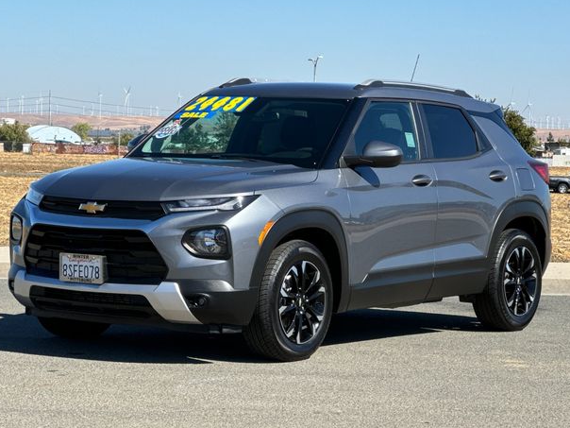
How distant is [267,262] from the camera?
7.69m

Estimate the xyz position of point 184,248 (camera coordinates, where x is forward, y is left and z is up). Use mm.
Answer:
(7403, 615, -208)

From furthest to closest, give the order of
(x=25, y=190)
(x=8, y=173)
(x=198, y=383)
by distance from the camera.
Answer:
(x=8, y=173)
(x=25, y=190)
(x=198, y=383)

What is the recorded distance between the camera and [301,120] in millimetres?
8737

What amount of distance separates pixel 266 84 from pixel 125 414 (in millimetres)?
3806

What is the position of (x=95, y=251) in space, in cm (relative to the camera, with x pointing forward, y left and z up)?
(755, 118, -24)

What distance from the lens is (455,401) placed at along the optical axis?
6821 millimetres

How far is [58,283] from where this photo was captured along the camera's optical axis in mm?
7699

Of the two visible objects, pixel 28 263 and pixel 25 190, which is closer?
pixel 28 263

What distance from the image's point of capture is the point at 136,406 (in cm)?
638

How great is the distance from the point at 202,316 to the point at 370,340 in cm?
212

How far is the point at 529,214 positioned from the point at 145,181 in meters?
3.79

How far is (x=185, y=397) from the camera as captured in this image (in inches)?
263

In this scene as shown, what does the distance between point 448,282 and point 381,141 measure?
133 centimetres

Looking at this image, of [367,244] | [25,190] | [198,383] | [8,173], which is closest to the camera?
[198,383]

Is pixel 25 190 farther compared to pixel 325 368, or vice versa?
pixel 25 190

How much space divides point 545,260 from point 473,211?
1.28 meters

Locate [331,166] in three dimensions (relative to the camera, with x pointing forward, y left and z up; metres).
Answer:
(8.31, -0.32, 0.32)

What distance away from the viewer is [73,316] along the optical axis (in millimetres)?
7753

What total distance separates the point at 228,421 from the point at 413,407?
43.5 inches

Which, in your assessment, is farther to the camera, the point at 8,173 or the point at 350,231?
the point at 8,173

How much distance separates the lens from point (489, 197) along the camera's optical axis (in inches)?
377

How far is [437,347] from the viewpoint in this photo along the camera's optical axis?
9.02 metres
